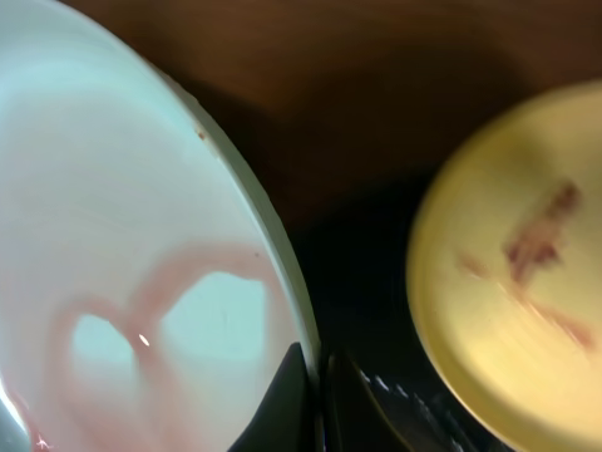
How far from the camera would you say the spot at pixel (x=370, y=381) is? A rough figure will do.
About 25 centimetres from the camera.
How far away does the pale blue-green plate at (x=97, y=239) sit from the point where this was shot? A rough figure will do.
14 centimetres, roughly.
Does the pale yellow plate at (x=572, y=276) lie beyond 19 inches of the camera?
no
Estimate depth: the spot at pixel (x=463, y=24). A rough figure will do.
Maybe 27 centimetres.
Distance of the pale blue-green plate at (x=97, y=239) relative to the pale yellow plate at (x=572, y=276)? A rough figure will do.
22 centimetres or so.
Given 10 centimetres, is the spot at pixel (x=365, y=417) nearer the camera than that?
yes
